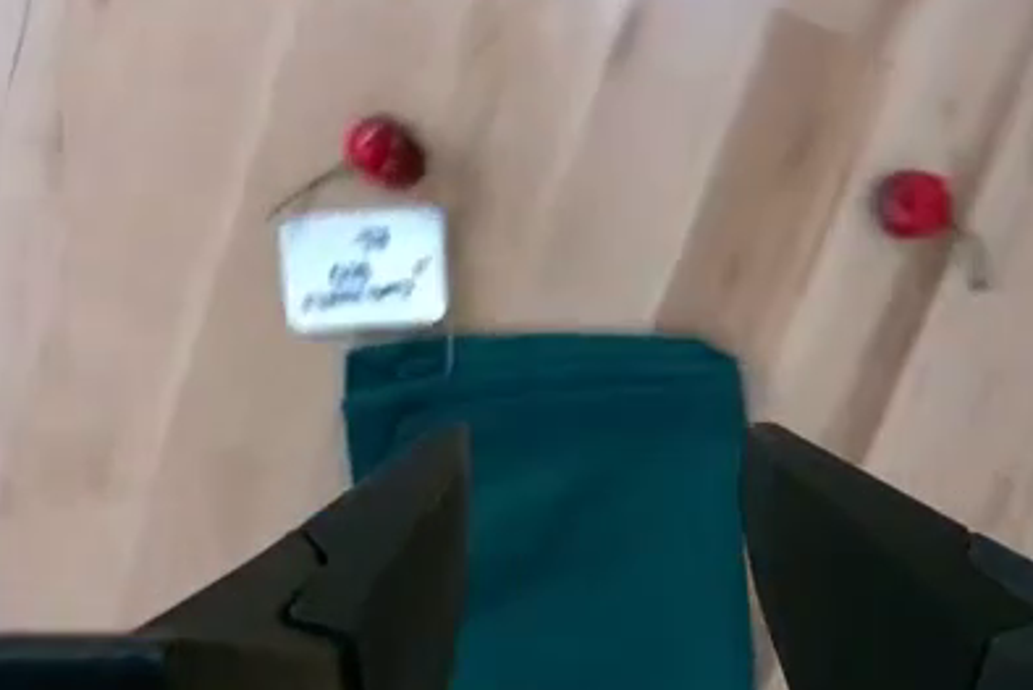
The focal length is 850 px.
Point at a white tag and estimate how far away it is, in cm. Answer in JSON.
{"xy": [365, 282], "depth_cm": 26.4}
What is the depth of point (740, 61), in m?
0.266
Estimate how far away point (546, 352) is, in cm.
26.6
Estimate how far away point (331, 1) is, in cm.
25.1
